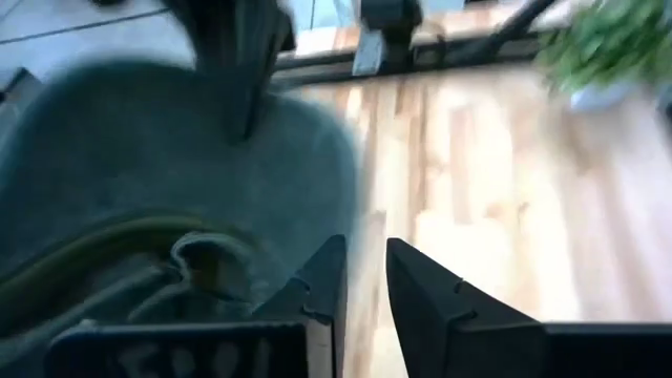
### Report the depth value at the surface at 505,213.
I'd say 17.5in.

### Quick one: depth of the surface at 512,218?
Somewhere near 17.3in.

### What's the z-distance of the surface at 378,315 from the camera?
Looks like 16.6in.

### What's the distance from my viewpoint to the surface at 568,103?
It's about 19.8in away.

### Can you see whether the surface at 386,350 or the surface at 568,129 is farther from the camera?
I think the surface at 568,129.

### How far does the camera sit from the surface at 189,251?
Looks like 7.0in.

### Give the 3D distance separating the surface at 568,129 and the surface at 189,251.
~20.6in

### Find the distance between the surface at 512,218 and the surface at 568,103.
About 8.5in.

